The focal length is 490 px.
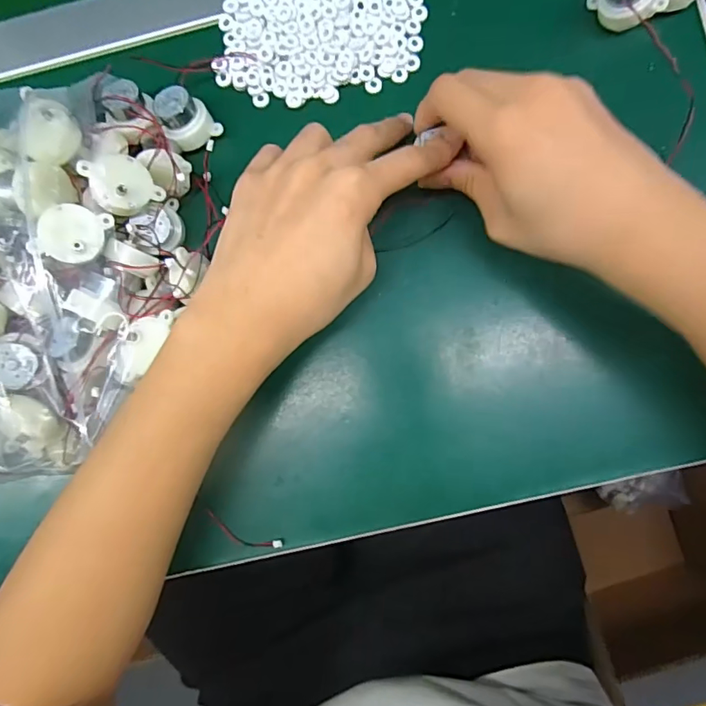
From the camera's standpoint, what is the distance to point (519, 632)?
429mm

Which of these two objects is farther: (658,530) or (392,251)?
(658,530)

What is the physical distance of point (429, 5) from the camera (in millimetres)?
314

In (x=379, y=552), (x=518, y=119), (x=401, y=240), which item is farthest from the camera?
(x=379, y=552)

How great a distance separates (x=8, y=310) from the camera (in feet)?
0.89

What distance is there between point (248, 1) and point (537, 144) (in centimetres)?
22.5

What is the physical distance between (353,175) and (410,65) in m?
0.14

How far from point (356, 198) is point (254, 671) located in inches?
16.58

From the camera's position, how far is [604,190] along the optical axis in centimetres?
21.7

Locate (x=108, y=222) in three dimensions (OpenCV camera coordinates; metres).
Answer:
(-0.136, -0.072, 0.271)

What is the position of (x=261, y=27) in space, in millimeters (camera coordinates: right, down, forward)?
(-59, -210, 316)

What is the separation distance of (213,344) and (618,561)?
1.39m

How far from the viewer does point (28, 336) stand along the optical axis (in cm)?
26.7

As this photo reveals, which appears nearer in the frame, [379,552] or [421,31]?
[421,31]

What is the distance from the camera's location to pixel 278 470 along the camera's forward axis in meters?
0.31

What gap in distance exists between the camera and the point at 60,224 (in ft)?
0.86

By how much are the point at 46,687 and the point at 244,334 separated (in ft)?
0.66

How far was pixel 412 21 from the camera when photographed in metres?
0.31

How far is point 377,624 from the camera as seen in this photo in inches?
16.36

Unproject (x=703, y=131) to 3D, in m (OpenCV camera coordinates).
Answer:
(0.223, -0.141, 0.311)

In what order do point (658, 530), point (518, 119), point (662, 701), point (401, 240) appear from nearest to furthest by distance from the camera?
1. point (518, 119)
2. point (401, 240)
3. point (662, 701)
4. point (658, 530)

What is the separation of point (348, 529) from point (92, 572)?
5.62 inches

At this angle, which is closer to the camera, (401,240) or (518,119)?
(518,119)
